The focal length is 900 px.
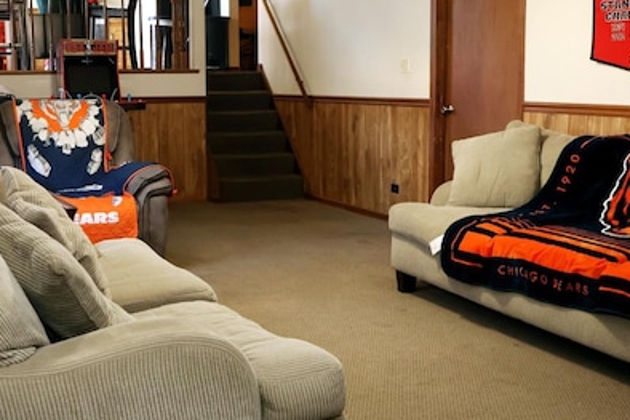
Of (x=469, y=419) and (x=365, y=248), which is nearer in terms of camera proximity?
(x=469, y=419)

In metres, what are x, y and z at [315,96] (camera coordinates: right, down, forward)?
(0.01, -1.05, 8.29)

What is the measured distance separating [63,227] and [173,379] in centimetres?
93

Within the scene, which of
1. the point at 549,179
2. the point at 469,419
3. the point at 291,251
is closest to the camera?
the point at 469,419

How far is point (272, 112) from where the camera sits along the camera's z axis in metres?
9.04

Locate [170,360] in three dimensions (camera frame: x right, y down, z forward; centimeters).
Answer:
(-33, 34, 202)

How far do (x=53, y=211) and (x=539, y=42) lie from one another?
3533 millimetres

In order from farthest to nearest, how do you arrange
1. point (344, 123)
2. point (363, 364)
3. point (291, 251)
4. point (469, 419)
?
point (344, 123) → point (291, 251) → point (363, 364) → point (469, 419)

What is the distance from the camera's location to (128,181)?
17.3 ft

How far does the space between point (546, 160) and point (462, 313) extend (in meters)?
0.95

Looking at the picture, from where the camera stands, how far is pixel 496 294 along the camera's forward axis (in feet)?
13.2

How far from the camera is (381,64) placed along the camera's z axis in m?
7.16

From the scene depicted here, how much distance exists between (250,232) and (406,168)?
1316 mm

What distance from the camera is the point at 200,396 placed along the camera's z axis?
2045 mm

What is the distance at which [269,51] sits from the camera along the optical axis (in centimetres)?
931

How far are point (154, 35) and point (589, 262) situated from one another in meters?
6.16

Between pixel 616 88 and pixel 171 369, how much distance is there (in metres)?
3.64

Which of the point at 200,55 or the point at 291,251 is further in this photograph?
the point at 200,55

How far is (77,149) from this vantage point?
5718 mm

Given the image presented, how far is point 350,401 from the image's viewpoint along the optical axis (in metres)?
3.22

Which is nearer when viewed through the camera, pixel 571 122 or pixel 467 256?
pixel 467 256

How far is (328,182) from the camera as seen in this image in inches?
321

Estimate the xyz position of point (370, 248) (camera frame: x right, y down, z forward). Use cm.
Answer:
(37, 26, 603)
